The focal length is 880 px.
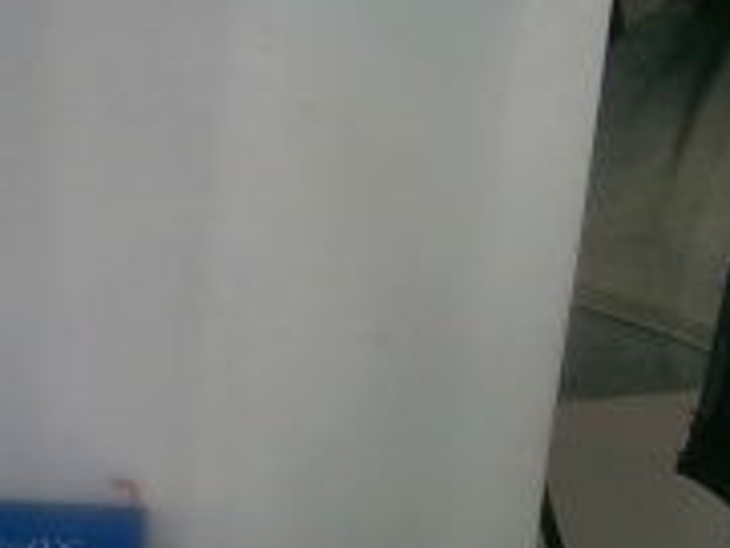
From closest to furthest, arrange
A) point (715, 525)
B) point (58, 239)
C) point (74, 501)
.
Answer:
point (58, 239)
point (74, 501)
point (715, 525)

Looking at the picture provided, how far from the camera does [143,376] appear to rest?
288 mm

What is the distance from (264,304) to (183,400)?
4.4 cm

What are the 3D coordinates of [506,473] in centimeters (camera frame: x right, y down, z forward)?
(4.6, 6.9, 32.1)

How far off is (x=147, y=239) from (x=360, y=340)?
0.257 feet

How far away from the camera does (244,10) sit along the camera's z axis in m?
0.260

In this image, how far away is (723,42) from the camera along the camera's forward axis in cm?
46.3

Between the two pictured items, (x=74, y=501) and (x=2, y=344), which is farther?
(x=74, y=501)

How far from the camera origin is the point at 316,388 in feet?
0.984

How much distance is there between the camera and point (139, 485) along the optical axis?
0.299m

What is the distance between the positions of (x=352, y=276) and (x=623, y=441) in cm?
88.5

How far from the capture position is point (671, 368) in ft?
1.528

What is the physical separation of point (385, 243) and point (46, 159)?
11.1 centimetres

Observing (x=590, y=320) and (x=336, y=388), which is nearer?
(x=336, y=388)

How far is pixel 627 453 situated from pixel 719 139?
2.408 feet

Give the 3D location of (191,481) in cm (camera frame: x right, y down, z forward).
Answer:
(-6.1, 7.3, 30.2)

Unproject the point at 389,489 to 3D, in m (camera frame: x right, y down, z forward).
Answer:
(0.007, 0.075, 0.315)

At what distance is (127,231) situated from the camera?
0.896ft

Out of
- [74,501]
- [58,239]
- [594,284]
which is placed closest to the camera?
[58,239]

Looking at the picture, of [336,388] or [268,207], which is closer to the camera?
[268,207]

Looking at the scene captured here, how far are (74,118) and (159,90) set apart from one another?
2.8cm

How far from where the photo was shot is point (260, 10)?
0.261 m

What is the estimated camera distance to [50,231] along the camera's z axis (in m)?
0.268
